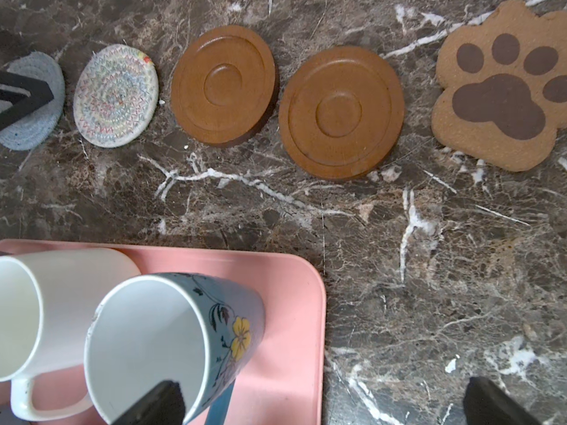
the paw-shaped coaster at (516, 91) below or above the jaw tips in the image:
above
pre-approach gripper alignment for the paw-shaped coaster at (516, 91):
right: 151mm, up: 71mm
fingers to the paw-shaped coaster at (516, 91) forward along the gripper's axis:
185mm
